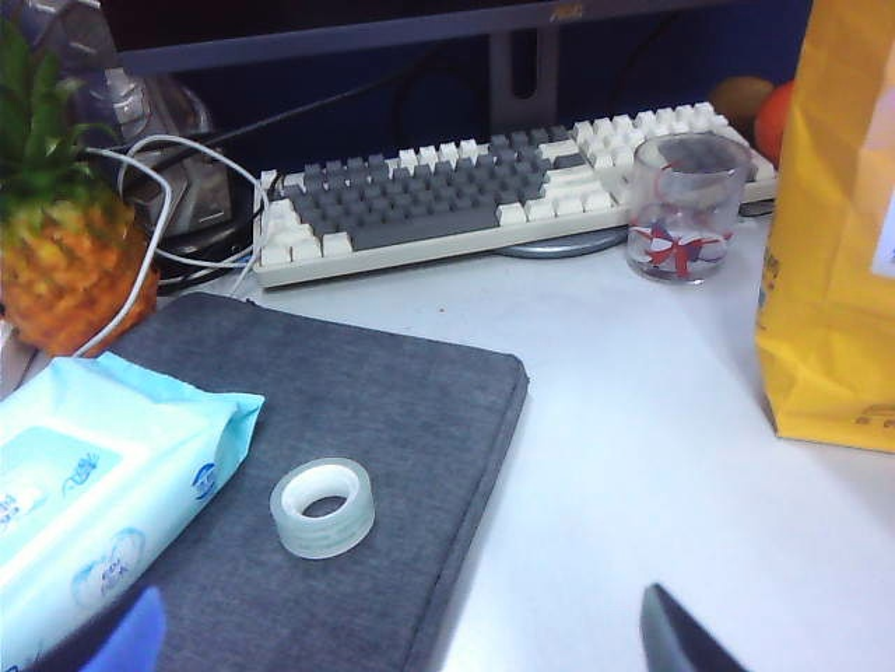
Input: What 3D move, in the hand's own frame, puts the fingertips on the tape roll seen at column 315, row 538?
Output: left by 0.056 m, down by 0.136 m and forward by 0.140 m
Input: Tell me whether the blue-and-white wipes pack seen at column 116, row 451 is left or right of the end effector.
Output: left
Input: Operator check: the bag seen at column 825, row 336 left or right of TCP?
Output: right
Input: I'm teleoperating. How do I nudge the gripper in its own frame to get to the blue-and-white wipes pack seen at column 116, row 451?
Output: left by 0.150 m, down by 0.108 m and forward by 0.165 m
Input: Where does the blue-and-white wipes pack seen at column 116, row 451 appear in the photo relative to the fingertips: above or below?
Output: above
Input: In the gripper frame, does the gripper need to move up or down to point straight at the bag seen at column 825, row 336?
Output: down
